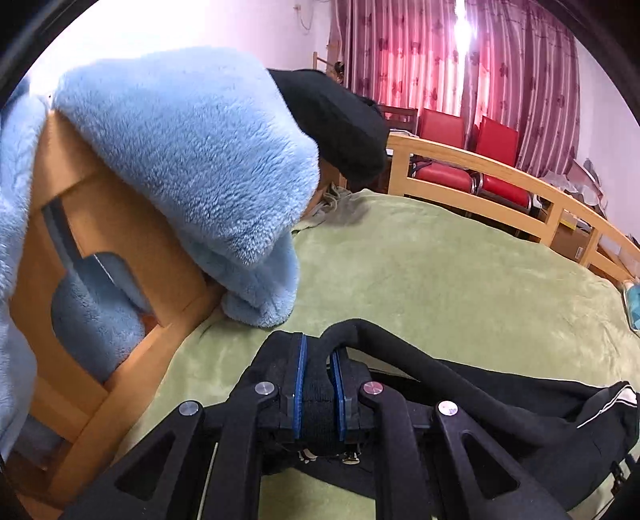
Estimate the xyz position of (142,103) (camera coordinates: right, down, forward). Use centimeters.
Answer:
(-15.9, -16.2, 13.9)

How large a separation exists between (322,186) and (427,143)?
40.6 cm

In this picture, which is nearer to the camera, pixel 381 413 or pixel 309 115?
pixel 381 413

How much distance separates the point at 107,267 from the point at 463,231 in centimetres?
88.0

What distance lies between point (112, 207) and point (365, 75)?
7.220ft

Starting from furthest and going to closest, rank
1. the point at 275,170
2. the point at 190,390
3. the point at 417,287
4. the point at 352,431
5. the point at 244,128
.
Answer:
1. the point at 417,287
2. the point at 190,390
3. the point at 275,170
4. the point at 244,128
5. the point at 352,431

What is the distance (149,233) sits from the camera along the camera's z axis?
10.82 inches

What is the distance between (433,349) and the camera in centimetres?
38.7

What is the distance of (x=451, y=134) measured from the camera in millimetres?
1455

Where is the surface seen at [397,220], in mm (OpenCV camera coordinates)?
(249, -184, 725)

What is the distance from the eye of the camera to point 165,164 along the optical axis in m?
0.183

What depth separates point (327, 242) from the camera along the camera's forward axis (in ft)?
2.095

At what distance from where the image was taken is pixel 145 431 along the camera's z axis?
9.63 inches

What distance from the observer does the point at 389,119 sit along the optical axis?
1648 millimetres

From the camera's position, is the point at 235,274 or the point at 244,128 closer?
the point at 244,128

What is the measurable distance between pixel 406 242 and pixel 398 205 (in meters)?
0.211

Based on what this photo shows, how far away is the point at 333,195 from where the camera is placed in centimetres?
83.3
